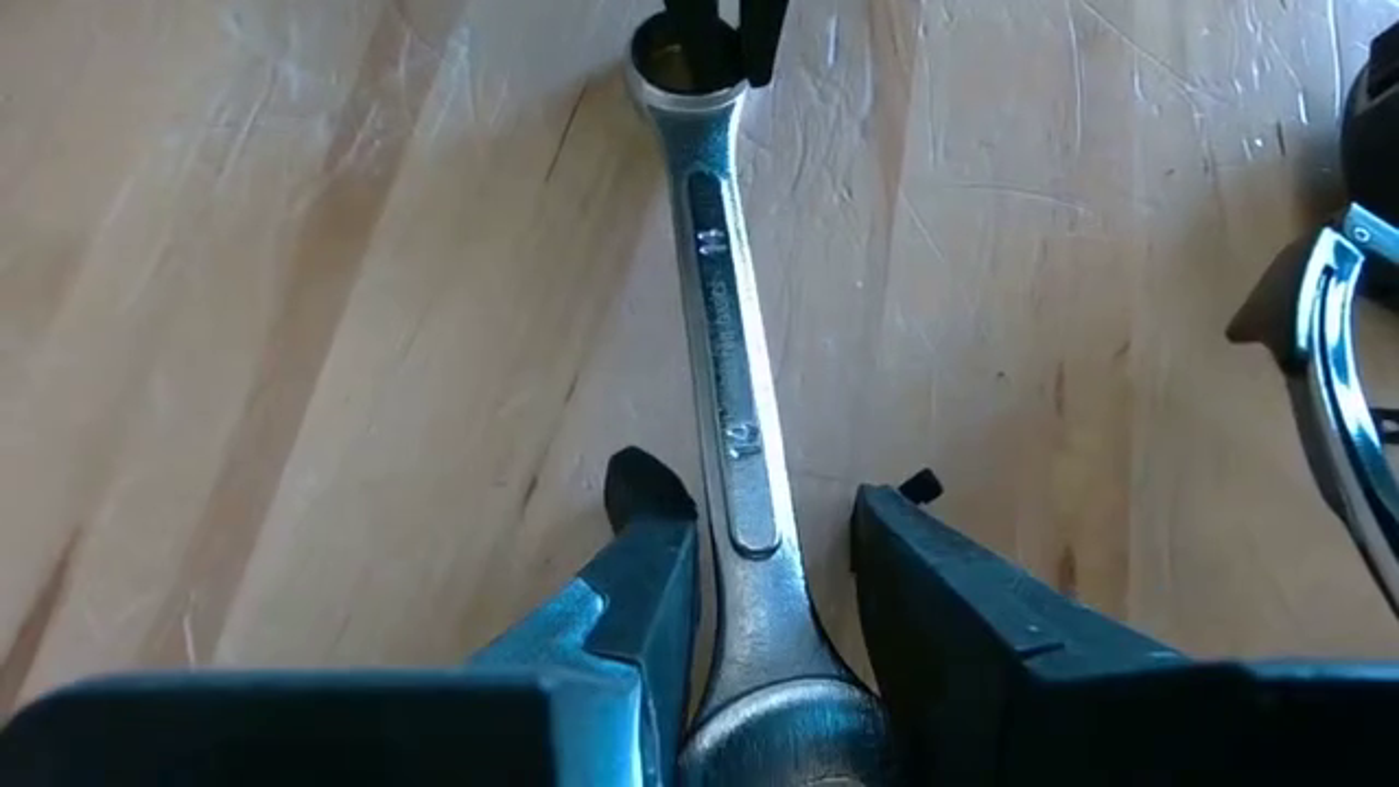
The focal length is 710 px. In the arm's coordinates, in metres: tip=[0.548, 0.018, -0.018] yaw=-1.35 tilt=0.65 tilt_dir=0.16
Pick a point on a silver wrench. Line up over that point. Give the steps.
Silver wrench: at (790, 720)
Going straight down, the gripper lands at: (781, 515)
Offset right in the picture ≈ -0.003 m
Offset up in the picture ≈ -0.026 m
Picture right, in the arm's axes = (cos(yaw), sin(yaw)) = (cos(-1.35), sin(-1.35)) = (0.219, -0.976)
Picture up, in the arm's axes = (-sin(yaw), cos(yaw)) = (0.976, 0.219)
Move = offset right × picture right + offset up × picture up = -0.003 × (0.219, -0.976) + (-0.026) × (0.976, 0.219) = (-0.026, -0.003) m
Target = tip + move = (0.548, 0.018) + (-0.026, -0.003) = (0.522, 0.015) m
Length of the move = √((-0.026)² + (-0.003)²) = 0.026 m
Already lined up (within 0.02 m)? 0.026 ≥ 0.02, so no
